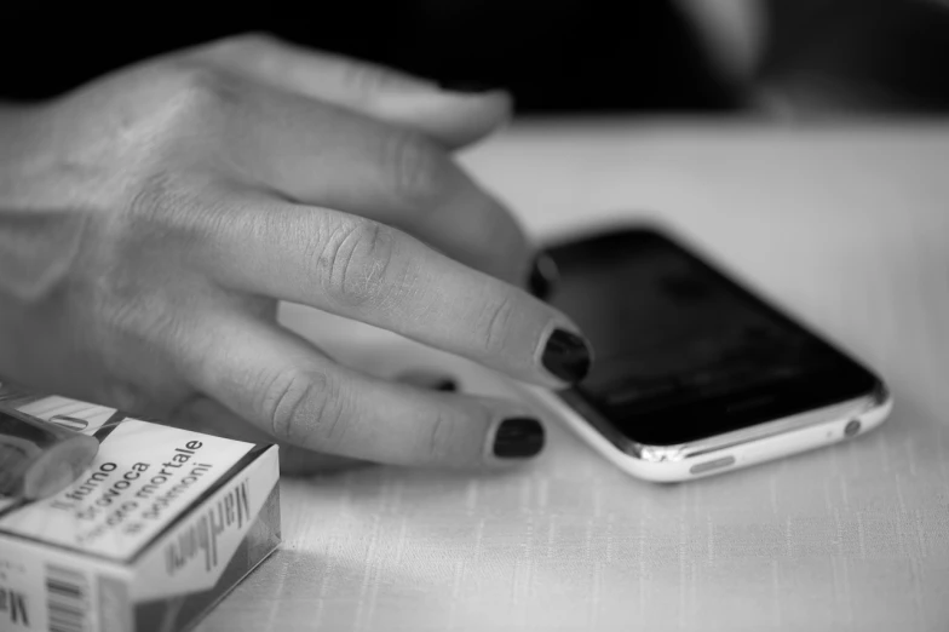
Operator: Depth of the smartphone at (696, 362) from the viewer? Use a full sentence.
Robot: The range from the camera to the smartphone at (696, 362) is 34.3 centimeters.
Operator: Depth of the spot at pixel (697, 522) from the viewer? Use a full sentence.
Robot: The range from the camera to the spot at pixel (697, 522) is 30.5 centimeters.
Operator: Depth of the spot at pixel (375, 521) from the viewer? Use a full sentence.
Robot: The range from the camera to the spot at pixel (375, 521) is 30.9 centimeters.
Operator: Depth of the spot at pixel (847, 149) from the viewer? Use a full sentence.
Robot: The range from the camera to the spot at pixel (847, 149) is 45.5 centimeters.
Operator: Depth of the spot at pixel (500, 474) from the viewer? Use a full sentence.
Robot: The range from the camera to the spot at pixel (500, 474) is 32.4 centimeters.
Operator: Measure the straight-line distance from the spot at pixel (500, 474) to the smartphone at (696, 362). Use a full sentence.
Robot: The 3D distance between the spot at pixel (500, 474) and the smartphone at (696, 362) comes to 5.3 centimeters.
